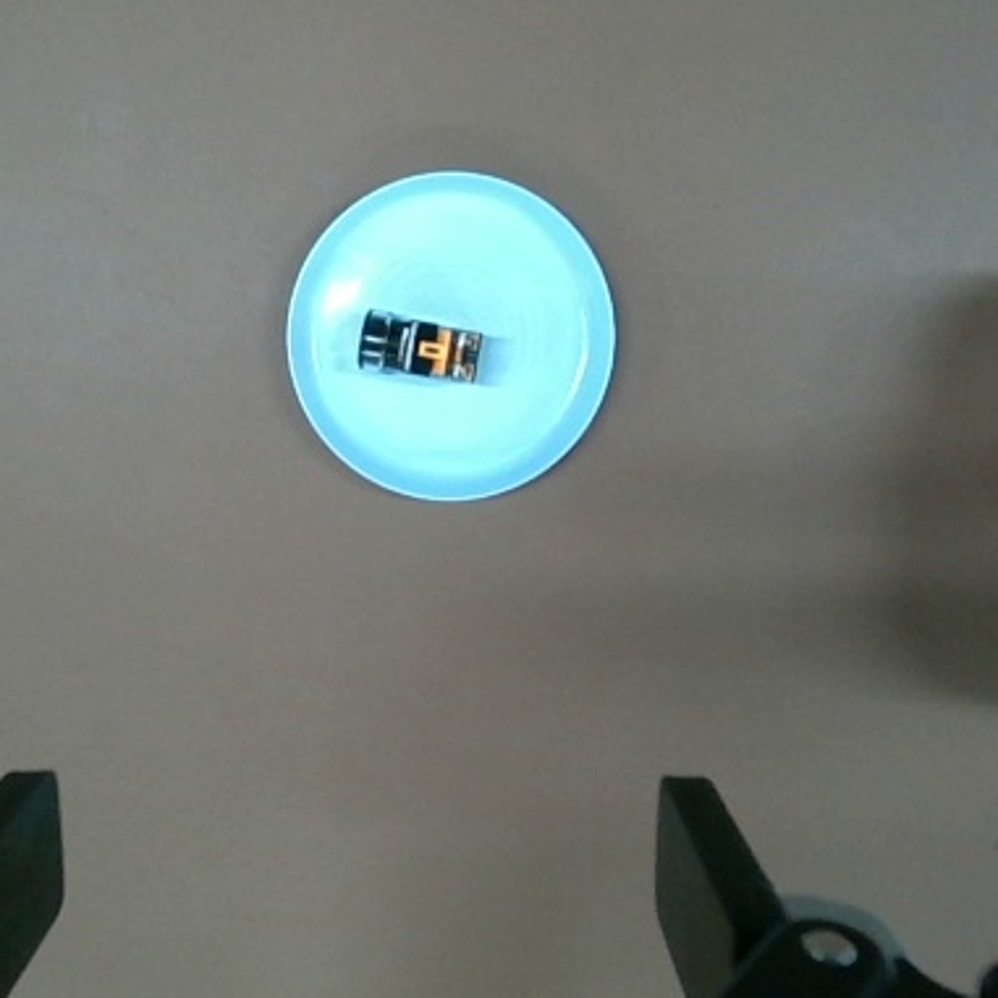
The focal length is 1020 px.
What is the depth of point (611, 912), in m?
0.624
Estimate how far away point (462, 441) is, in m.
0.595
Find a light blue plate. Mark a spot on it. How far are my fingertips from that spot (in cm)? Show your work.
Where the fingertips would meet: pixel (358, 832), depth: about 16.4 cm
Light blue plate: pixel (446, 247), depth: about 58.4 cm
Ahead = object depth - fingertip depth = 58.4 - 16.4 = 42.0 cm
Right of the fingertips: about 2.4 cm
Down from the fingertips: about -17.8 cm
Distance = sqrt(ahead^2 + right^2 + down^2) = sqrt(42.0^2 + 2.4^2 + (-17.8)^2) = 45.7 cm
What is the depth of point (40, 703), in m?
0.620
